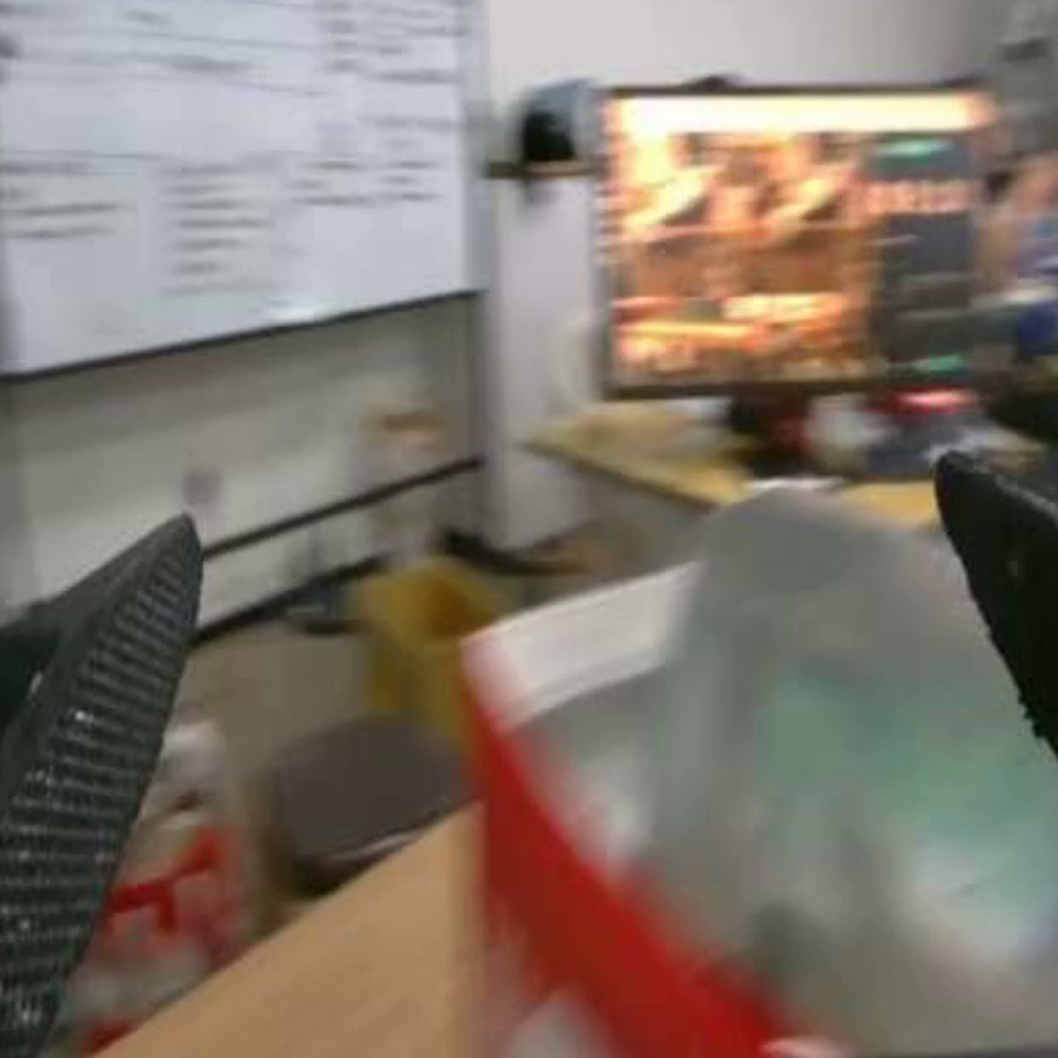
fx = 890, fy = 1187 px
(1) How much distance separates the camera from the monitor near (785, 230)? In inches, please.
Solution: 52.5 in, roughly.
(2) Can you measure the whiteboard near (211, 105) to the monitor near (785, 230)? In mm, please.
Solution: That's roughly 1535 mm.
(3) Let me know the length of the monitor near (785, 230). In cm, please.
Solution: It's about 55.5 cm long.
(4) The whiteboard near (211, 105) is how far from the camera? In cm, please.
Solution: Roughly 226.6 cm from the viewpoint.
